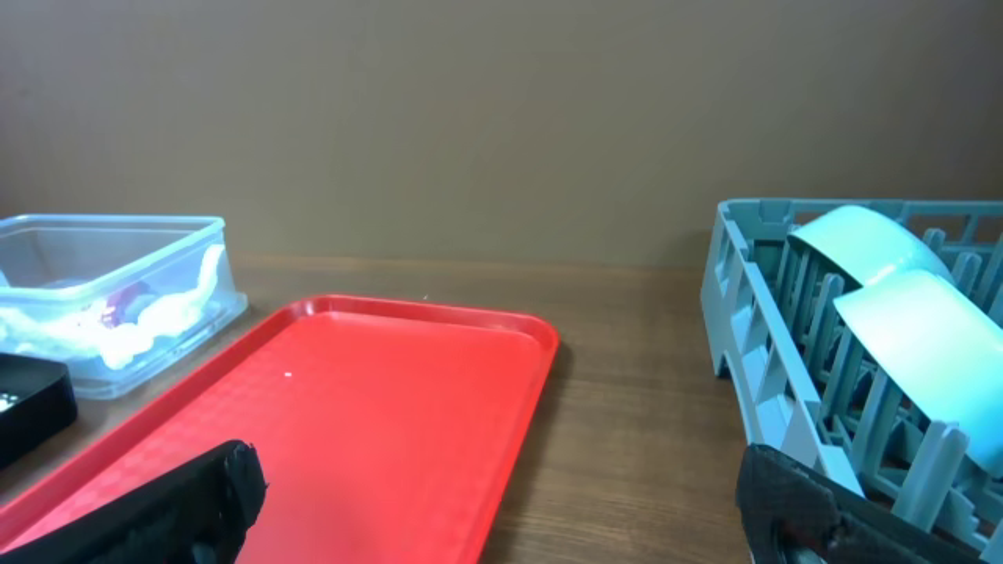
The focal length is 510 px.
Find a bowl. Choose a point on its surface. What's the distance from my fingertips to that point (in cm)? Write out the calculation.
Where the fingertips would meet: at (495, 467), depth ≈ 9.5 cm
Bowl: at (925, 331), depth ≈ 25.4 cm
Forward = object depth − fingertip depth = 25.4 − 9.5 = 15.9 cm
Right of the fingertips ≈ 21.7 cm
Down from the fingertips ≈ -0.9 cm
Distance = √(forward² + right² + down²) = √(15.9² + 21.7² + (-0.9)²) = 26.9 cm
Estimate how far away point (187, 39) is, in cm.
61.7
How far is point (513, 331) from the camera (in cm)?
49.1
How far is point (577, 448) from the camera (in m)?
0.352
